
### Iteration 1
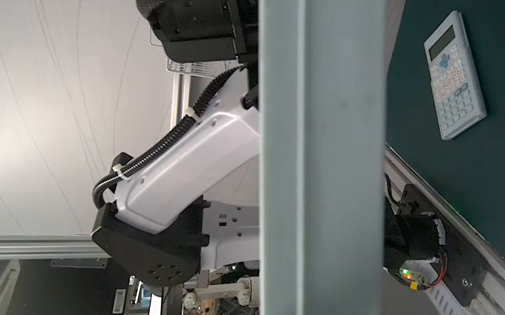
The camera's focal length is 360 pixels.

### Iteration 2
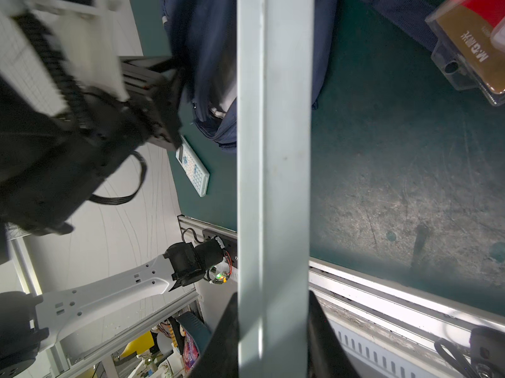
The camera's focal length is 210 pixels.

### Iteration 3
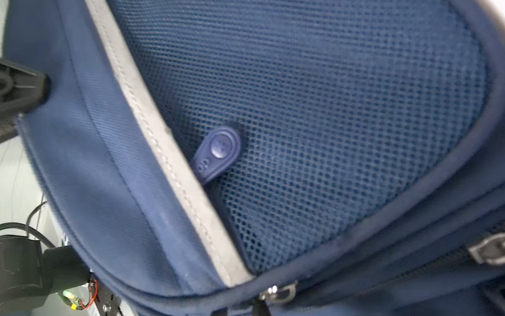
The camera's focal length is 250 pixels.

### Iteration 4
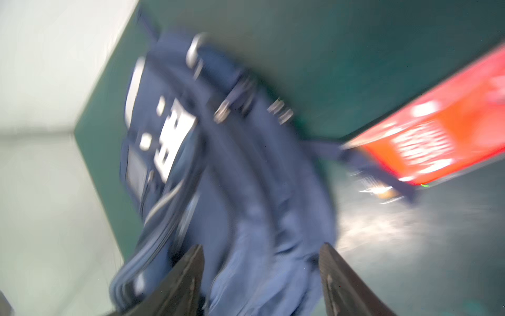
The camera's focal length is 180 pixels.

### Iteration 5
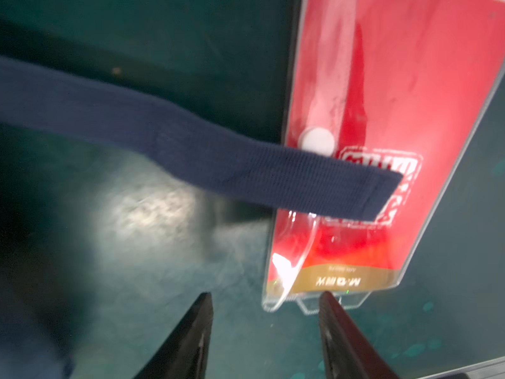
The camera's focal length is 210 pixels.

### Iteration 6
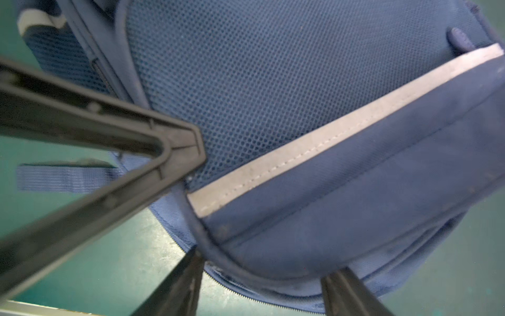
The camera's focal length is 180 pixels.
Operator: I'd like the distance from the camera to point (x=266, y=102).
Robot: 3.2 in
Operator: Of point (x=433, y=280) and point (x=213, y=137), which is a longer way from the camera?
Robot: point (x=433, y=280)
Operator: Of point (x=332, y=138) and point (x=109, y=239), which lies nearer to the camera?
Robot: point (x=332, y=138)
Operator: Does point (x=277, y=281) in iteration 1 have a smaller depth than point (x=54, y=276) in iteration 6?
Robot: yes
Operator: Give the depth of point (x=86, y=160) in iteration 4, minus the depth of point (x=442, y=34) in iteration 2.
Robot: 18.8 in
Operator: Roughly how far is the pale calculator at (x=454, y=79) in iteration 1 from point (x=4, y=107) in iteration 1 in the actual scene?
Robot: 29.6 in
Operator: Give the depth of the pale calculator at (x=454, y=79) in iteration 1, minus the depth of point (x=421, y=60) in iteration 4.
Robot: 11.0 in
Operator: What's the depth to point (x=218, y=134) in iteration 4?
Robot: 8.8 in
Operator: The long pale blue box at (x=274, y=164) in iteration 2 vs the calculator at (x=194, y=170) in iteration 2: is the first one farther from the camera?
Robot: no
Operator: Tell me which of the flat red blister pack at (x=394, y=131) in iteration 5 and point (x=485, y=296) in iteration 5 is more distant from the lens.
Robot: point (x=485, y=296) in iteration 5
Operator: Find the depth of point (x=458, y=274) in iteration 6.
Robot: 9.7 in
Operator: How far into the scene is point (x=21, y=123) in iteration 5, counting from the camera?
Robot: 2.8 in
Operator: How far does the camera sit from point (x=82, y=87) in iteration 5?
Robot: 2.7 in
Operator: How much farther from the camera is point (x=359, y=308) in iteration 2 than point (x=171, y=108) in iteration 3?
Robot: 7.4 in
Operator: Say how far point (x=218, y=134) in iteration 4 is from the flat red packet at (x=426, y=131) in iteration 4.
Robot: 9.2 in
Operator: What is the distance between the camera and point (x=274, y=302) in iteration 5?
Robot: 4.7 in
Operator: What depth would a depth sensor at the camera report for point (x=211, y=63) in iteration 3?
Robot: 3.9 in
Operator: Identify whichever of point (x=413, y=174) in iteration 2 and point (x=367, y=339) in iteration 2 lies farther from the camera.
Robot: point (x=367, y=339) in iteration 2
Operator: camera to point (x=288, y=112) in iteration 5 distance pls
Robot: 3.0 in
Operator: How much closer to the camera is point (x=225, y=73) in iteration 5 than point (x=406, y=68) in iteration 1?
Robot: 21.4 in
